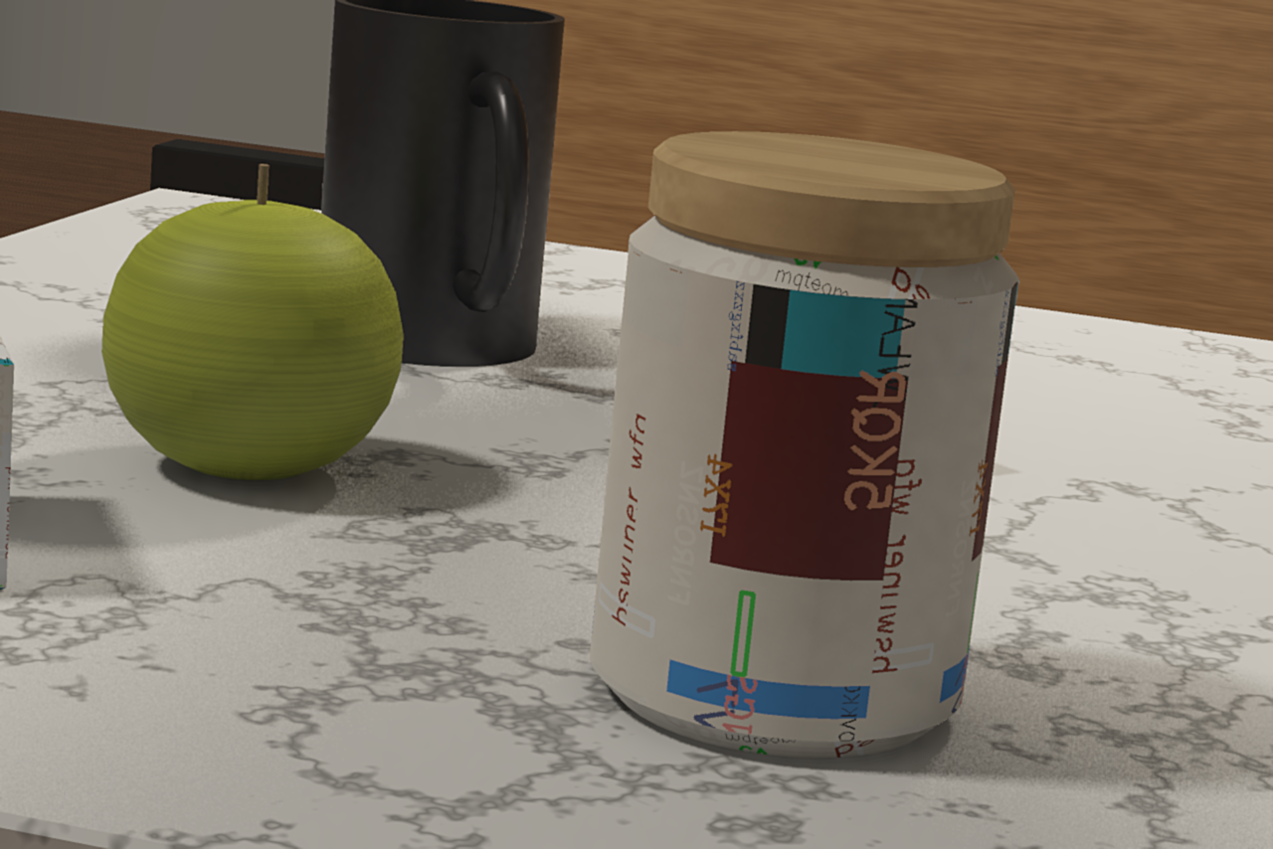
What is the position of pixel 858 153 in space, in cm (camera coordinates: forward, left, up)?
(52.6, -4.6, 5.6)

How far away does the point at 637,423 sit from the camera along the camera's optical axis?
1.667 ft

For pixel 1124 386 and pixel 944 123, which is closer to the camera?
pixel 1124 386

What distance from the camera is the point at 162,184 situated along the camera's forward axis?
363.3cm

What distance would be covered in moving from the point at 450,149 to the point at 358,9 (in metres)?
0.052

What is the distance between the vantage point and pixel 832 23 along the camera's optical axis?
1.291 metres

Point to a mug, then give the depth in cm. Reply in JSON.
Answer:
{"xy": [448, 165], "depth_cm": 79.2}

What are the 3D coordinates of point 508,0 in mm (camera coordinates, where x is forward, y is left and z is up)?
(1328, 67, 222)

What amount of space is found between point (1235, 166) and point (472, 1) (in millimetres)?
541

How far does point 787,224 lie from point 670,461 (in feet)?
0.176

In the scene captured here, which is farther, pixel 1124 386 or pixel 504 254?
pixel 1124 386

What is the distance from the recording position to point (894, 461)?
0.491 meters

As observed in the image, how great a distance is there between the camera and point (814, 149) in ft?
1.725

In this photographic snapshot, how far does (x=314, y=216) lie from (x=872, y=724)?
0.748ft

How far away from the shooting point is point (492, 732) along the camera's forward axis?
0.508 metres

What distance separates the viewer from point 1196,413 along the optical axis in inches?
33.35

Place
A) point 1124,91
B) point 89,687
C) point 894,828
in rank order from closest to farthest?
1. point 894,828
2. point 89,687
3. point 1124,91

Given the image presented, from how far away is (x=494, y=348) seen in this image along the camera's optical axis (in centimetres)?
81.6
